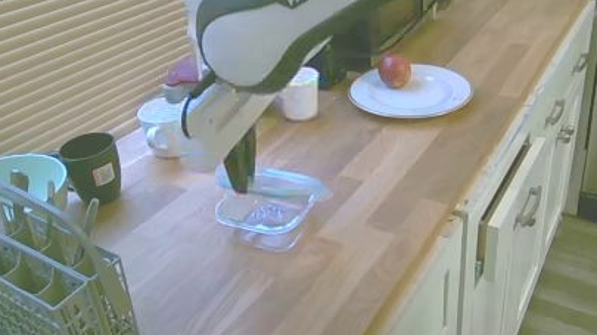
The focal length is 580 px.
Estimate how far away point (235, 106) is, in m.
0.65
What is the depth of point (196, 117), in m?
0.59
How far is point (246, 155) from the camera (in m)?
0.72
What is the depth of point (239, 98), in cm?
65.8
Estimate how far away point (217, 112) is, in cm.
60.9
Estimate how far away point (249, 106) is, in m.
0.68
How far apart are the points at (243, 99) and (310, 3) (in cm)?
25.0
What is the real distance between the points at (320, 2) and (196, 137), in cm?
23.4
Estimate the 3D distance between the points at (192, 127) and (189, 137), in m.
0.02
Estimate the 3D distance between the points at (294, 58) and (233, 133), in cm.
20.9
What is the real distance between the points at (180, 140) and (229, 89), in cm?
7.5
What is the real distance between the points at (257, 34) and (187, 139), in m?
0.19
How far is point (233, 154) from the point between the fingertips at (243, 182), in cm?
6.2
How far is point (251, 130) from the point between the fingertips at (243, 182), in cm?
8.1
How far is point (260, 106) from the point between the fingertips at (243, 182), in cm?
11.2
